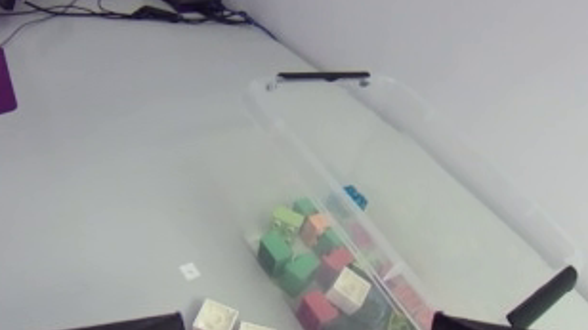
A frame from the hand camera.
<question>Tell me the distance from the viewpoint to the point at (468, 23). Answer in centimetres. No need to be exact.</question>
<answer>Approximately 62 centimetres.</answer>
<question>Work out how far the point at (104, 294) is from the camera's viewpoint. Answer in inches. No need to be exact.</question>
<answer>Approximately 14 inches.</answer>
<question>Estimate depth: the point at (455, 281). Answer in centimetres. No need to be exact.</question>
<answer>Approximately 40 centimetres.</answer>
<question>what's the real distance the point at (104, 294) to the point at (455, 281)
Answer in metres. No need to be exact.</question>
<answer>Approximately 0.34 metres.</answer>
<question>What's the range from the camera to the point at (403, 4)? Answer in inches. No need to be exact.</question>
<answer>Approximately 27 inches.</answer>
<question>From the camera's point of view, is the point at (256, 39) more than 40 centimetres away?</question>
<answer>Yes.</answer>
